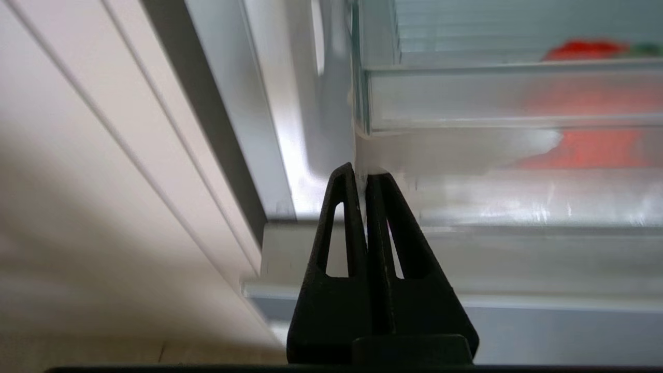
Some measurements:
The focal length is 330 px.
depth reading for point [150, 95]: 26 centimetres
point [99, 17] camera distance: 20 centimetres
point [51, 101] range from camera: 26 centimetres
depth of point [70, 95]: 25 centimetres
